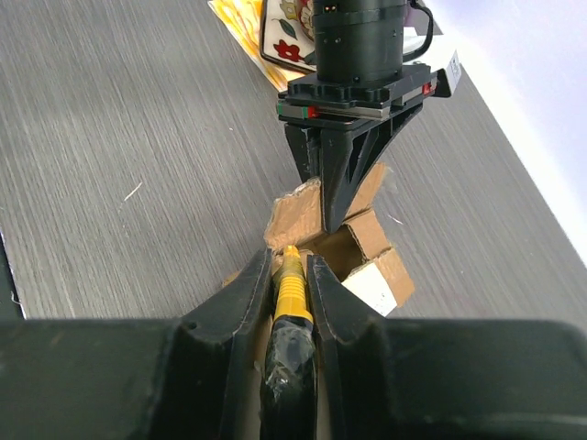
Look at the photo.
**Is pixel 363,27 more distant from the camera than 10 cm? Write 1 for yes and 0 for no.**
1

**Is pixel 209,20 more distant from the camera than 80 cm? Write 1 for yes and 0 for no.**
0

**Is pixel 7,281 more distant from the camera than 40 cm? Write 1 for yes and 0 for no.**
0

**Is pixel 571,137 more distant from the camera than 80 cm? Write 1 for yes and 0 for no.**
0

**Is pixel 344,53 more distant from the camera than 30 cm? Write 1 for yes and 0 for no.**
0

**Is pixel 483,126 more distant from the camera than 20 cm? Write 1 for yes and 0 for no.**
1

